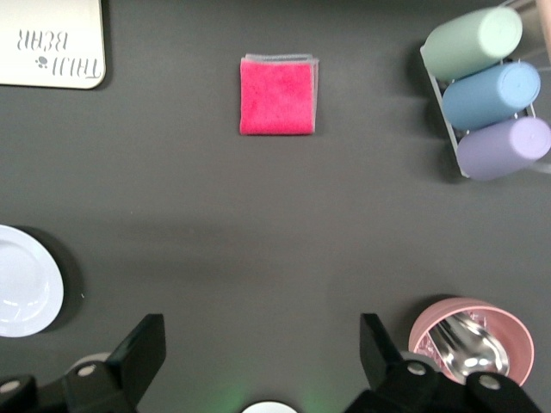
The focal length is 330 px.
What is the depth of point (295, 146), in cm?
56.4
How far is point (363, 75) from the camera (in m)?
0.534
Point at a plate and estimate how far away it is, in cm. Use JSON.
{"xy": [31, 283], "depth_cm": 63.2}
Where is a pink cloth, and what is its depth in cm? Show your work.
Location: (278, 83)
Edges: (279, 56), (279, 134)
Apparent span = 134 - 56 = 78 px
True span ≈ 12.1 cm
Depth = focal length · true span / apparent span = 330 · 12.1 / 78 = 51.2 cm
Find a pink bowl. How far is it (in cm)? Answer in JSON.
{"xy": [508, 329], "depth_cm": 55.4}
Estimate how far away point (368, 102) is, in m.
0.543
